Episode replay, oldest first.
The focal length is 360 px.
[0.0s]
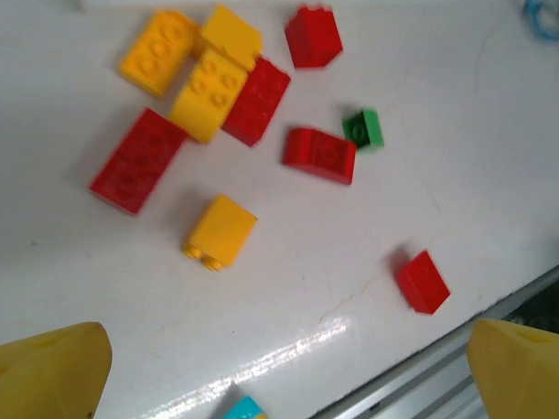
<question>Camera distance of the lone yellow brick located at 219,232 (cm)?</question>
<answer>23.0 centimeters</answer>
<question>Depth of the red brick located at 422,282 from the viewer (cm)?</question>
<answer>30.7 centimeters</answer>
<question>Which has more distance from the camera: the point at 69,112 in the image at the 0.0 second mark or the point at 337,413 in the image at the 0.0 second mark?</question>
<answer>the point at 337,413 in the image at the 0.0 second mark</answer>
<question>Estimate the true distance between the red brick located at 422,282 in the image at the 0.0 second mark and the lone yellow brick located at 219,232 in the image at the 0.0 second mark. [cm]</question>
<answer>18.4 centimeters</answer>
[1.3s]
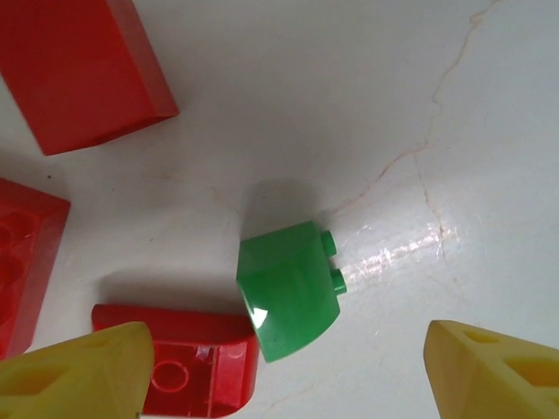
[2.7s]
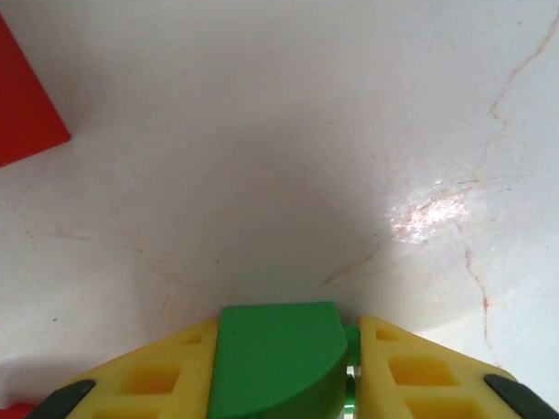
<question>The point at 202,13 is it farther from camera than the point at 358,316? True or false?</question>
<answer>false</answer>
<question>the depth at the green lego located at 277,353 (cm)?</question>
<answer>7.5 centimeters</answer>
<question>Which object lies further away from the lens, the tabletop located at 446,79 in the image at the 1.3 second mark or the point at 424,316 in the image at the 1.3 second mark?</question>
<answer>the point at 424,316 in the image at the 1.3 second mark</answer>
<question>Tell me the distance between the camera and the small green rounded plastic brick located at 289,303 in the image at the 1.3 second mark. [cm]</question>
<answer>11.4 centimeters</answer>
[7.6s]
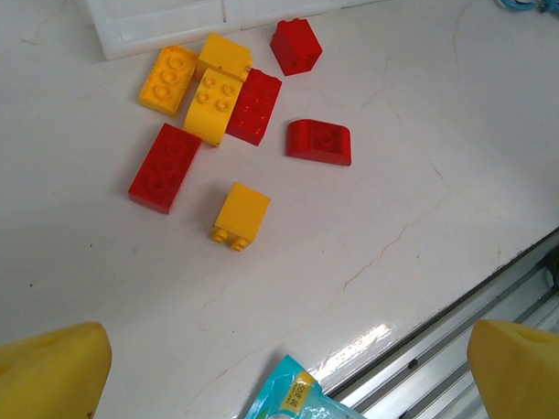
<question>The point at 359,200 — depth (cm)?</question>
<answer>34.3 centimeters</answer>
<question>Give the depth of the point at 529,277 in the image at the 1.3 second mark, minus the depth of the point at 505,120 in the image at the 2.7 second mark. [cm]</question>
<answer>7.3 centimeters</answer>
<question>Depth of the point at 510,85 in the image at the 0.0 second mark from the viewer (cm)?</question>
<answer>43.9 centimeters</answer>
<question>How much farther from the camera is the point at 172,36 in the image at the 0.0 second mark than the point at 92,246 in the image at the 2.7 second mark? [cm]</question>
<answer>17.1 centimeters</answer>
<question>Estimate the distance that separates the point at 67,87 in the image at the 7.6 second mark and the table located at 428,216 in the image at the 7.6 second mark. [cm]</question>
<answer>34.8 centimeters</answer>
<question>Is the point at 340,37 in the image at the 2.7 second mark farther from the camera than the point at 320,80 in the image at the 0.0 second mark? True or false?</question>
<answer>false</answer>
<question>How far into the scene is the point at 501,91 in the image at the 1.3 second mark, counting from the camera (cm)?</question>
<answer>12.9 centimeters</answer>
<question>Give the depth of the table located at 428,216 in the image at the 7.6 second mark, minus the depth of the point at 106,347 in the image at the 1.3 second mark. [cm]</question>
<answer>28.8 centimeters</answer>
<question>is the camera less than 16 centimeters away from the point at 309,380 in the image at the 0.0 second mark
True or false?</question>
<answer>false</answer>
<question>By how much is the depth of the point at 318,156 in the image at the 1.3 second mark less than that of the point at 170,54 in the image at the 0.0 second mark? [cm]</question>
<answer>12.0 centimeters</answer>
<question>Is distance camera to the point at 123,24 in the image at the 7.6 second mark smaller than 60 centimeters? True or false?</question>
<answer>true</answer>
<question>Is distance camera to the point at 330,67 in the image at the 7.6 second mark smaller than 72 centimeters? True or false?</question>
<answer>true</answer>
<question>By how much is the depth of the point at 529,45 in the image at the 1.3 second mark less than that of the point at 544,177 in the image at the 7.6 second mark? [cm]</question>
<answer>31.4 centimeters</answer>
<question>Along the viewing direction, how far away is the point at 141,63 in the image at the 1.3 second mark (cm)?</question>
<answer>9.6 centimeters</answer>
